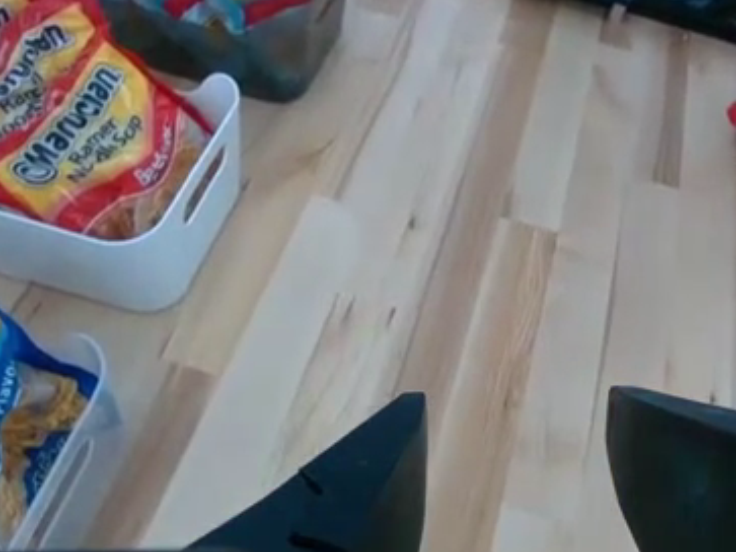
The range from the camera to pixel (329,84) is 54.9 cm.
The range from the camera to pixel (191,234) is 40.8 cm.
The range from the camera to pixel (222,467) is 36.7 cm.
